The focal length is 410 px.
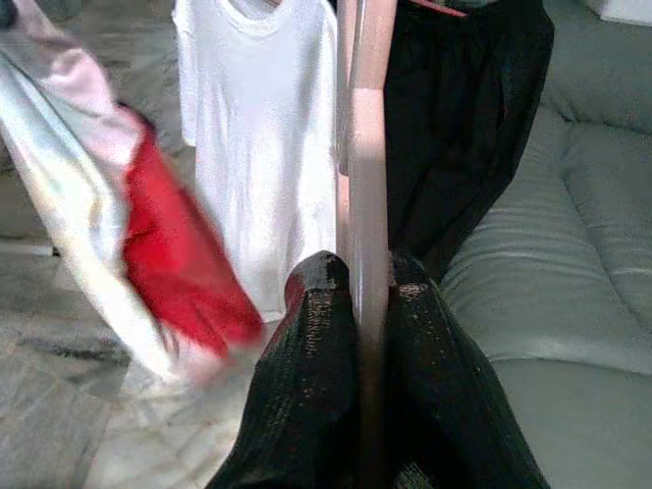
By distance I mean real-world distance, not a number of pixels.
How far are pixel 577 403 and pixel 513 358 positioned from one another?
0.076 m

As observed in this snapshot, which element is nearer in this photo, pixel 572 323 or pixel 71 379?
pixel 572 323

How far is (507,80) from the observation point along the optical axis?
465 millimetres

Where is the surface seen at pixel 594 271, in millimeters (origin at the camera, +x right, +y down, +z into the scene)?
(370, 41, 558)

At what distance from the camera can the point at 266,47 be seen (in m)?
0.508

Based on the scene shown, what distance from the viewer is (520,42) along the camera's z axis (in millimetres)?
444

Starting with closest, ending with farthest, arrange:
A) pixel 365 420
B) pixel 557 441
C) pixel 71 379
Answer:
pixel 365 420, pixel 557 441, pixel 71 379

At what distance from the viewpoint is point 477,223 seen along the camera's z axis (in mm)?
579

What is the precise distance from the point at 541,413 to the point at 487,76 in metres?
0.383

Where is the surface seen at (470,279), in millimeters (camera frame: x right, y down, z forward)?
(203, 54, 571)

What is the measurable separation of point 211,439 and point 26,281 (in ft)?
2.034

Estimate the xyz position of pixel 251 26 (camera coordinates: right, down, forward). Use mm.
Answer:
(-92, -271, 517)

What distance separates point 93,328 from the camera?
943 millimetres

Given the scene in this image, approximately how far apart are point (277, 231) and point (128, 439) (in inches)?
20.72

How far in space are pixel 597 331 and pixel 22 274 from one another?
1210mm

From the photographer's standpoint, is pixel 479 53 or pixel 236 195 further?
pixel 236 195

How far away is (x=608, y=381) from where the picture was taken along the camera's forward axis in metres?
0.463

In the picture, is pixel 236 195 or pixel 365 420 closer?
pixel 365 420

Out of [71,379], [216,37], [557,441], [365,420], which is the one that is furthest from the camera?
[71,379]

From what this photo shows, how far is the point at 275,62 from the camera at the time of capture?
50.7 centimetres

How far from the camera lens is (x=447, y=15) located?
0.498 m

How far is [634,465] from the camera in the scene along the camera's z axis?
41.4 cm

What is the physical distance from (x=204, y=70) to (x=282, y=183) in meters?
0.243
